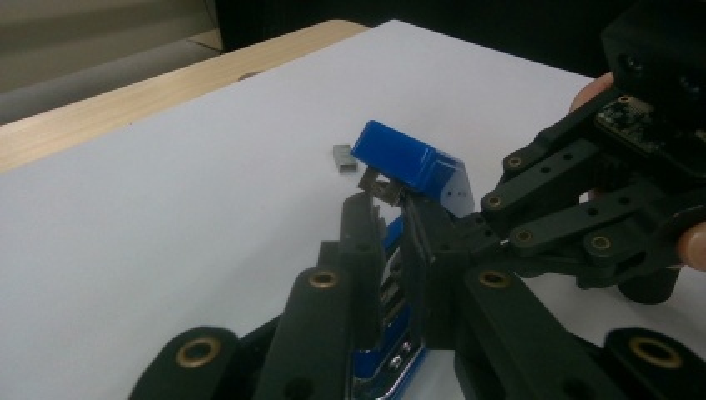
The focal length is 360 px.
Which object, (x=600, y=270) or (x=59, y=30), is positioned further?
(x=59, y=30)

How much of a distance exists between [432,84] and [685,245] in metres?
0.303

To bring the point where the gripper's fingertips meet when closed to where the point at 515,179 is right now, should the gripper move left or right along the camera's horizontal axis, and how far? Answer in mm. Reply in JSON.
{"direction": "right", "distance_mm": 56}

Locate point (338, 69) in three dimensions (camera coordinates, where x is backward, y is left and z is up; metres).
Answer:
(-0.386, 0.015, 0.140)

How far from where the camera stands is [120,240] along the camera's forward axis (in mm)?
195

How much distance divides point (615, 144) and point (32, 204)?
0.969ft

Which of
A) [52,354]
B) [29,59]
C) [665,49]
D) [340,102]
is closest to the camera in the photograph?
[665,49]

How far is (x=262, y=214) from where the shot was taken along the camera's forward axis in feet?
0.723

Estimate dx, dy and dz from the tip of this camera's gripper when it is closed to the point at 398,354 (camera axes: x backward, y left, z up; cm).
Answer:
(-2.7, -0.8, -5.2)

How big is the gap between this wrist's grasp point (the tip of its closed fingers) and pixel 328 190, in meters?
0.131

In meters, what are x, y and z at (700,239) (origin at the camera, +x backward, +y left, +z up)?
(-0.109, -0.105, -0.012)

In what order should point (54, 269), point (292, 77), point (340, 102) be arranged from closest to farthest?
point (54, 269) → point (340, 102) → point (292, 77)

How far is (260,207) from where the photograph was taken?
22.4cm

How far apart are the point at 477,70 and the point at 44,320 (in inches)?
17.22

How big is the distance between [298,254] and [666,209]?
6.22 inches

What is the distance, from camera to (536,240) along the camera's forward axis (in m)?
0.122

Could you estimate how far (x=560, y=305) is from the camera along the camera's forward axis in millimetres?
191

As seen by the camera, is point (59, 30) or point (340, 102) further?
point (59, 30)

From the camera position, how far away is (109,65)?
128.7cm

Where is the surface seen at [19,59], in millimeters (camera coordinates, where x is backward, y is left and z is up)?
(-1056, 981, 414)

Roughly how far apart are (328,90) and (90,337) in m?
0.268

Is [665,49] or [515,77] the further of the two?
[515,77]

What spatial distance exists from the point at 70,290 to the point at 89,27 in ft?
4.482

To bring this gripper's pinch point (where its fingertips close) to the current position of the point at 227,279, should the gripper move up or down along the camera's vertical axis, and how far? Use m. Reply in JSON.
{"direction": "down", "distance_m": 0.033}

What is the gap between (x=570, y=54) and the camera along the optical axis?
590mm

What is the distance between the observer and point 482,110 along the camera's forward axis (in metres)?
0.348

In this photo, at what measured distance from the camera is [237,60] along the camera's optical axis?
425mm
